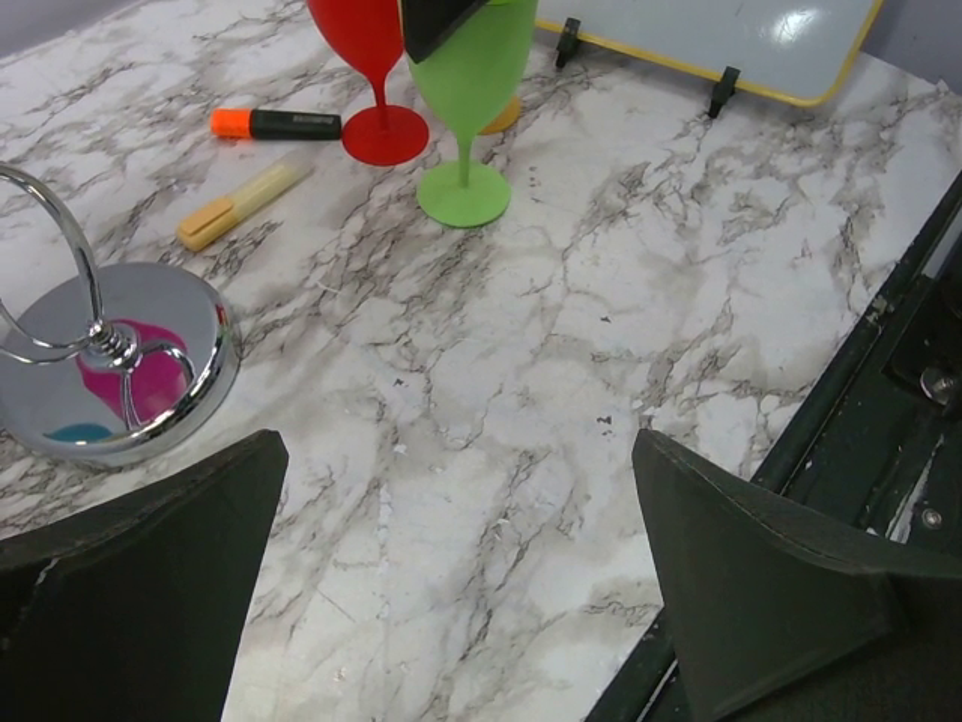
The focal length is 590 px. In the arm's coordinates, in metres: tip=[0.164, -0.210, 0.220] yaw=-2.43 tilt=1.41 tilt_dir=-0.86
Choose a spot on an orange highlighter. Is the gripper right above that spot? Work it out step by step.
Orange highlighter: pixel (278, 124)
Going straight down, the gripper lands at: (458, 592)
Gap right in the picture ≈ -0.158 m
Gap up in the picture ≈ 0.363 m
Picture right, in the arm's axes = (cos(yaw), sin(yaw)) = (cos(-2.43), sin(-2.43)) = (-0.757, -0.653)
Picture up, in the arm's axes = (-sin(yaw), cos(yaw)) = (0.653, -0.757)
Move = gap right · picture right + gap up · picture up = -0.158 · (-0.757, -0.653) + 0.363 · (0.653, -0.757) = (0.357, -0.172) m
Goal = tip + move = (0.164, -0.210) + (0.357, -0.172) = (0.521, -0.382) m
Distance to move = √(0.357² + (-0.172)²) = 0.396 m
Lined up (within 0.02 m)? 0.396 ≥ 0.02, so no
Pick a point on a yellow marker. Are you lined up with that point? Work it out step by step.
Yellow marker: pixel (248, 200)
Going straight down, the gripper lands at: (458, 592)
Gap right in the picture ≈ -0.167 m
Gap up in the picture ≈ 0.279 m
Picture right, in the arm's axes = (cos(yaw), sin(yaw)) = (cos(-2.43), sin(-2.43)) = (-0.757, -0.653)
Picture up, in the arm's axes = (-sin(yaw), cos(yaw)) = (0.653, -0.757)
Move = gap right · picture right + gap up · picture up = -0.167 · (-0.757, -0.653) + 0.279 · (0.653, -0.757) = (0.309, -0.102) m
Goal = tip + move = (0.164, -0.210) + (0.309, -0.102) = (0.473, -0.312) m
Distance to move = √(0.309² + (-0.102)²) = 0.325 m
Lined up (within 0.02 m)? 0.325 ≥ 0.02, so no
